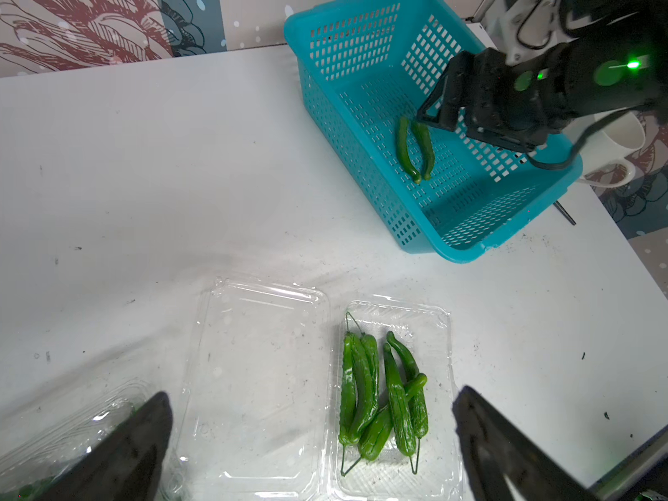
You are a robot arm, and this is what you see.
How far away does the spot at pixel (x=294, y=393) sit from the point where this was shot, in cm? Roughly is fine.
The spot at pixel (x=294, y=393) sits about 31 cm away.
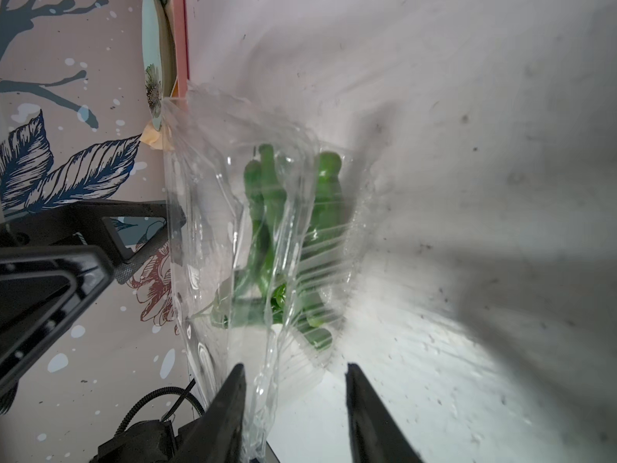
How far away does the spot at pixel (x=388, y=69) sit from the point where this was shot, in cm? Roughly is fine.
The spot at pixel (x=388, y=69) sits about 11 cm away.
